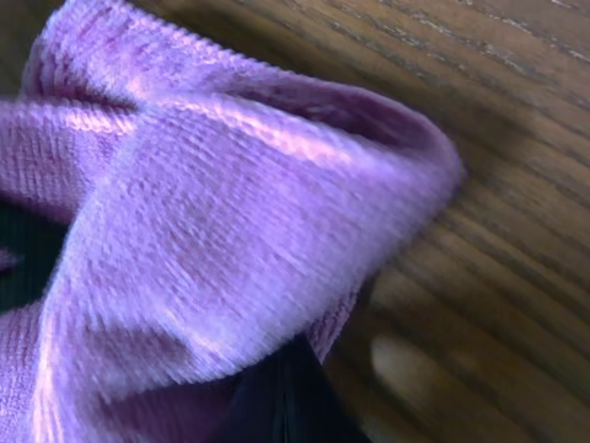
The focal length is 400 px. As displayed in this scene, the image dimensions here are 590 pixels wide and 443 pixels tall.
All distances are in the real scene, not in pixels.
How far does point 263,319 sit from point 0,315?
0.233 feet

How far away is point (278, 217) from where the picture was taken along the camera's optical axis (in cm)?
8.0

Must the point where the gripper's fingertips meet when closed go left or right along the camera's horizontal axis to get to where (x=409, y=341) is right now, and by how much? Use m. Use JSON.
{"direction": "right", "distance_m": 0.031}

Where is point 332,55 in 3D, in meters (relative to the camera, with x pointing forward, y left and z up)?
(0.099, -0.009, 0.041)

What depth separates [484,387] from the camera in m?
0.090

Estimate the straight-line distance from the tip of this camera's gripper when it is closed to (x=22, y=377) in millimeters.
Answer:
65

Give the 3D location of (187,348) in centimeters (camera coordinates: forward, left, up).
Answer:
(8.0, 2.2, -2.6)

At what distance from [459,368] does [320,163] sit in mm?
56

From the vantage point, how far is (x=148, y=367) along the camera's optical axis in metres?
0.081

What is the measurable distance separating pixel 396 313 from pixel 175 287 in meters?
0.051

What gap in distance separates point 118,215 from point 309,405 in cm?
5.3

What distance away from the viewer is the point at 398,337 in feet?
0.312

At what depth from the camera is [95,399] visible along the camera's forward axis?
0.079 metres

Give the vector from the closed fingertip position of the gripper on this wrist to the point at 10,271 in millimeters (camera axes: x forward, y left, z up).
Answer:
(1, 67, 22)

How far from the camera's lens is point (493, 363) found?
0.089 m

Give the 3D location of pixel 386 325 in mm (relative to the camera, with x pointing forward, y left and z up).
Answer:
(96, -22, -25)

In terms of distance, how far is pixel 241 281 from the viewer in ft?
0.258

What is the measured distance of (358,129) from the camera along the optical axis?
0.088 meters

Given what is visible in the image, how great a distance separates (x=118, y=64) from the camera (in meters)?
0.095

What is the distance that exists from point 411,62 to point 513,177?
0.115 feet

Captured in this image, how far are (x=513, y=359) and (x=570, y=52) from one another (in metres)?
0.067
